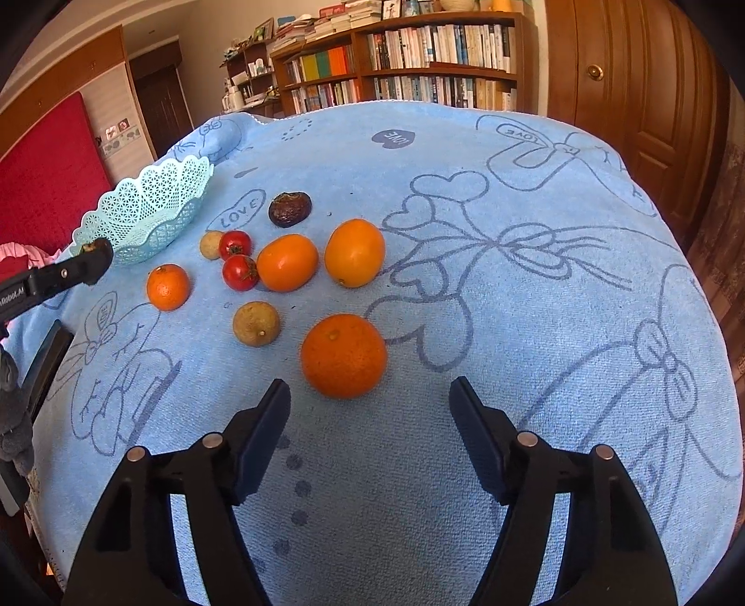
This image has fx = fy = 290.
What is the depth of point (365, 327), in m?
0.128
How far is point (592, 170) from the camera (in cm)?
24.1
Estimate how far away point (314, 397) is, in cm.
13.8
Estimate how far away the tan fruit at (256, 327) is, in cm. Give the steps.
Physical span ≈ 2.6 cm
Edges: (256, 301), (256, 347)
Span in the image = 347 - 301 = 46 px
Distance = focal length · physical span / span in the image = 290 · 2.6 / 46 = 16.4 cm
